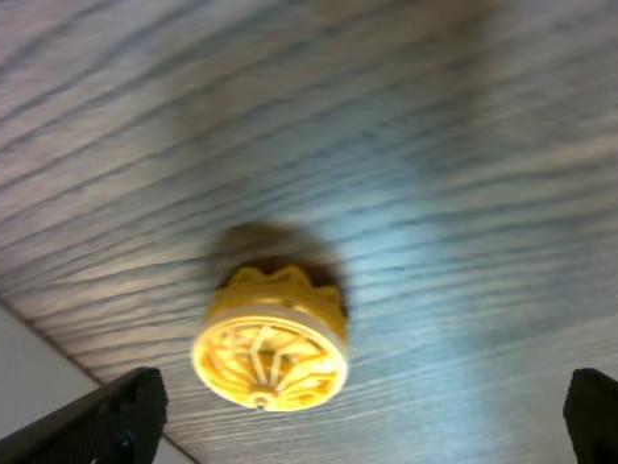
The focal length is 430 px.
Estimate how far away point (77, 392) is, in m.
0.17
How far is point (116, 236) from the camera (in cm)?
13.9
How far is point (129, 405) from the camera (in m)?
0.08
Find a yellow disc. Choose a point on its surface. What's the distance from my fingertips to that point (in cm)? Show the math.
Where the fingertips would meet: at (357, 392), depth ≈ 9.5 cm
Yellow disc: at (270, 348), depth ≈ 13.3 cm
Ahead = object depth - fingertip depth = 13.3 - 9.5 = 3.8 cm
Right of the fingertips ≈ -2.7 cm
Down from the fingertips ≈ 0.0 cm
Total distance = sqrt(ahead^2 + right^2 + down^2) = sqrt(3.8^2 + (-2.7)^2 + 0.0^2) = 4.7 cm
